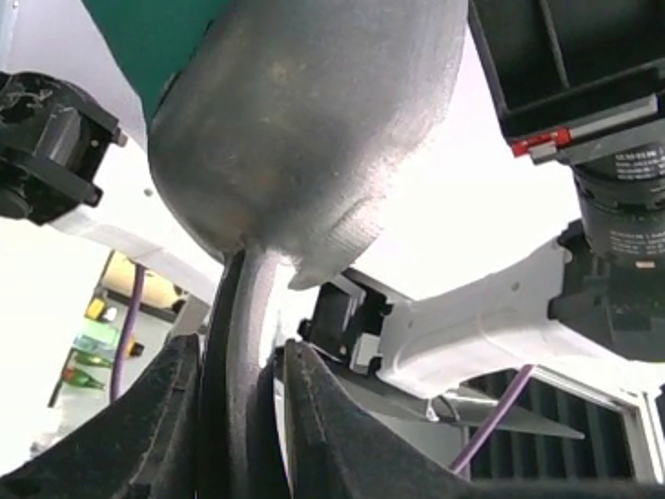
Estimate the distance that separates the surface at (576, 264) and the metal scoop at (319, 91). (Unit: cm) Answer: 32.5
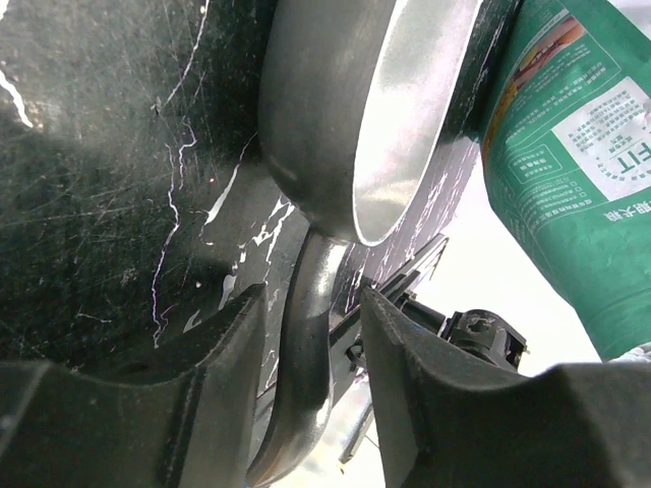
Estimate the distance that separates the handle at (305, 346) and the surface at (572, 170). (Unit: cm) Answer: 26.1
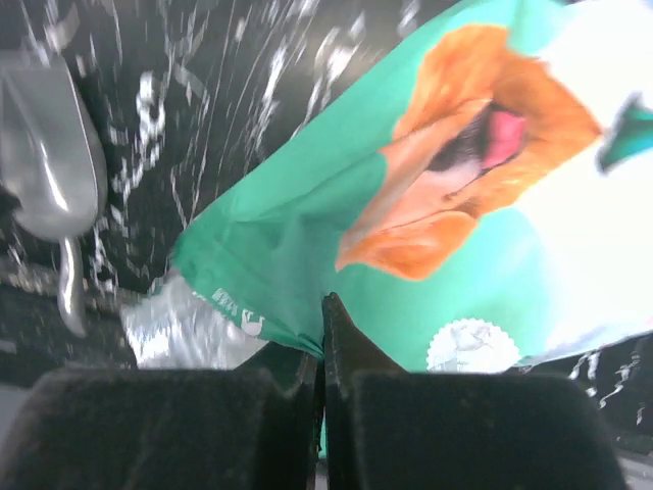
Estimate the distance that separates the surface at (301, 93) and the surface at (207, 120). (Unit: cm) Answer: 8.2
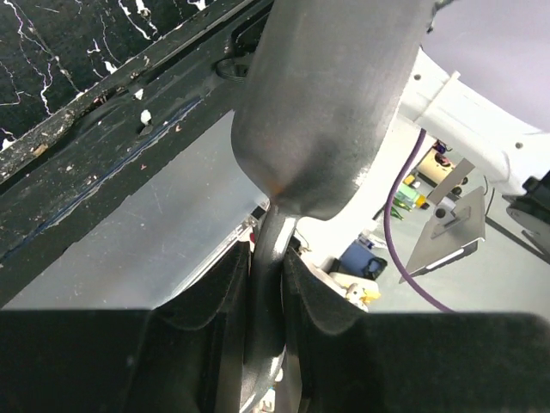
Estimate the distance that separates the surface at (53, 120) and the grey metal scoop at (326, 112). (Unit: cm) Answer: 26.6
